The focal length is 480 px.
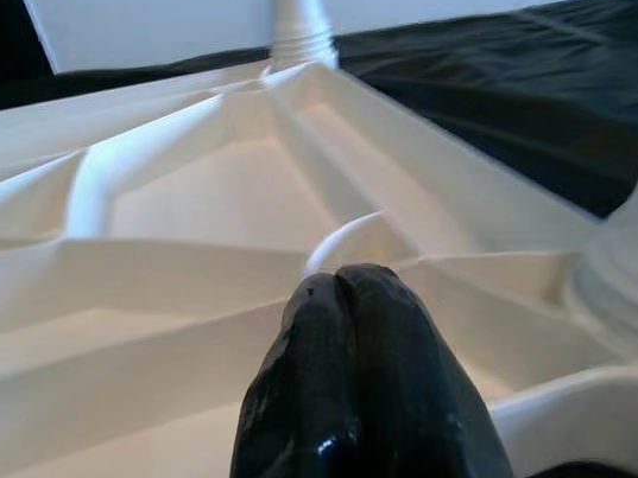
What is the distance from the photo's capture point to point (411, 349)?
6.5 centimetres

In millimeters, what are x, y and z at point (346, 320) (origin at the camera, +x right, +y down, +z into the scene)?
(4, 12, 71)

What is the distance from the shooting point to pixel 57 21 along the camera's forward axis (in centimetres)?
58.4

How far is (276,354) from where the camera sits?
0.066m

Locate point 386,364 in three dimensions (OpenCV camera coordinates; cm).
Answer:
(0.9, 1.7, 6.4)

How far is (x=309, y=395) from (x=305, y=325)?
11 mm

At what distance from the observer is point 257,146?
27.7cm

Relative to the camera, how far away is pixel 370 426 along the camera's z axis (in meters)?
0.060

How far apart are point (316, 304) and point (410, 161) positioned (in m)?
0.166

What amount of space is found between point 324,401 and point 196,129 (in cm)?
23.1

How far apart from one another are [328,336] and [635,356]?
0.278ft

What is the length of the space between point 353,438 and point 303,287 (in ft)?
0.096

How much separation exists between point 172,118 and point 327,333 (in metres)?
0.220

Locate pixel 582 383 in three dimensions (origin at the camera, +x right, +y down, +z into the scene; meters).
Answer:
(0.060, 0.033, 0.111)

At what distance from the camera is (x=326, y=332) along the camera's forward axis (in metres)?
0.067

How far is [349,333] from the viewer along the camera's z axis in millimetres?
69

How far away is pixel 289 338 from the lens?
2.62 inches

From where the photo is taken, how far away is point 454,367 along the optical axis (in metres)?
0.067
